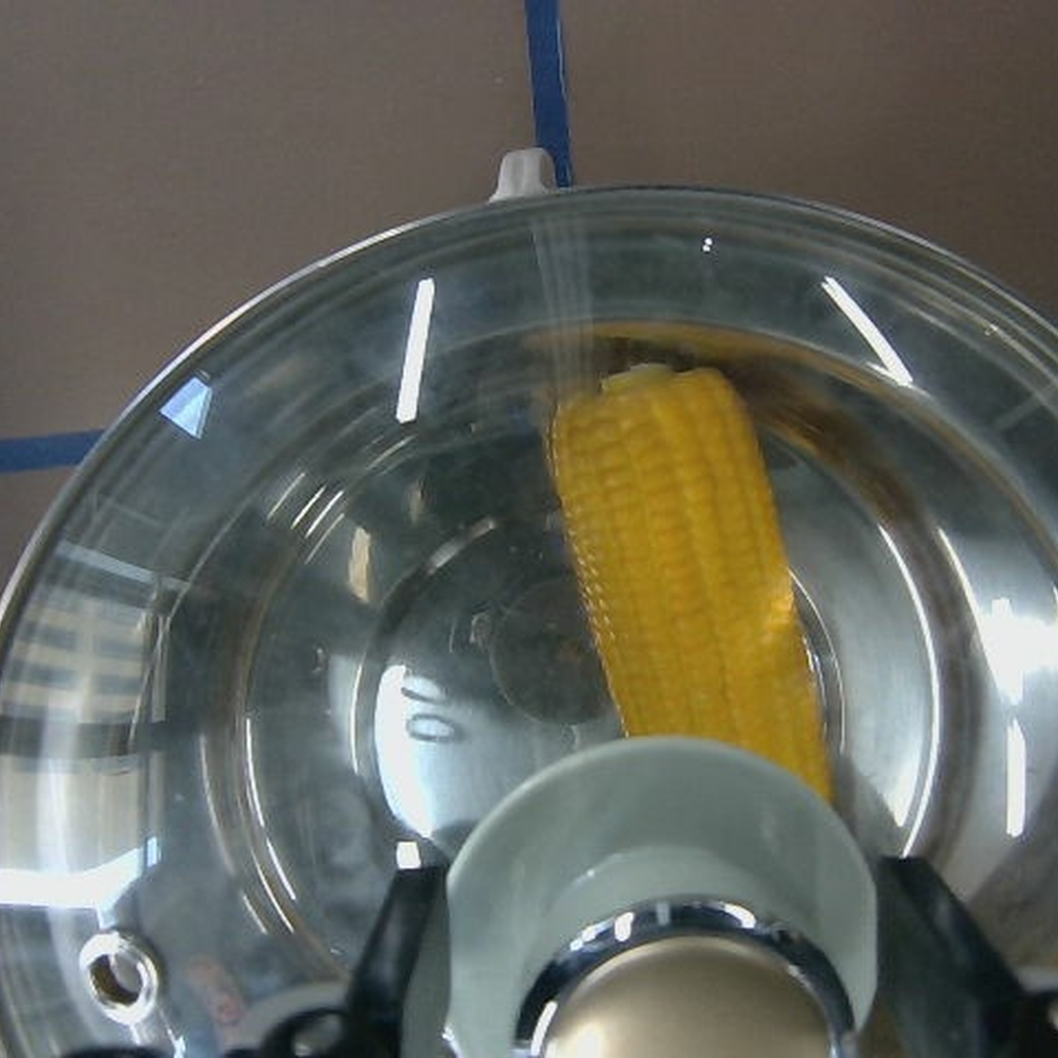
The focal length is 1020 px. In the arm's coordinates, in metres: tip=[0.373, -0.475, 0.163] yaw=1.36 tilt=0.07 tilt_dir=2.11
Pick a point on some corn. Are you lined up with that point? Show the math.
Corn: at (657, 468)
Going straight down, the gripper lands at: (659, 905)
Offset right in the picture ≈ 0.008 m
Offset up in the picture ≈ 0.069 m
Picture right, in the arm's axes = (cos(yaw), sin(yaw)) = (cos(1.36), sin(1.36)) = (0.209, 0.978)
Picture up, in the arm's axes = (-sin(yaw), cos(yaw)) = (-0.978, 0.209)
Move = offset right * picture right + offset up * picture up = 0.008 * (0.209, 0.978) + 0.069 * (-0.978, 0.209) = (-0.066, 0.022) m
Goal = tip + move = (0.373, -0.475) + (-0.066, 0.022) = (0.307, -0.453) m
Distance to move = sqrt((-0.066)^2 + 0.022^2) = 0.070 m
Lined up (within 0.02 m)? 0.070 >= 0.02, so no
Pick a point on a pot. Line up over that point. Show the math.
Pot: at (292, 640)
Going straight down, the gripper lands at: (659, 905)
Offset right in the picture ≈ -0.077 m
Offset up in the picture ≈ 0.030 m
Picture right, in the arm's axes = (cos(yaw), sin(yaw)) = (cos(1.36), sin(1.36)) = (0.209, 0.978)
Picture up, in the arm's axes = (-sin(yaw), cos(yaw)) = (-0.978, 0.209)
Move = offset right * picture right + offset up * picture up = -0.077 * (0.209, 0.978) + 0.030 * (-0.978, 0.209) = (-0.045, -0.069) m
Goal = tip + move = (0.373, -0.475) + (-0.045, -0.069) = (0.328, -0.544) m
Distance to move = sqrt((-0.045)^2 + (-0.069)^2) = 0.082 m
Lined up before moving (within 0.02 m)? 0.082 >= 0.02, so no
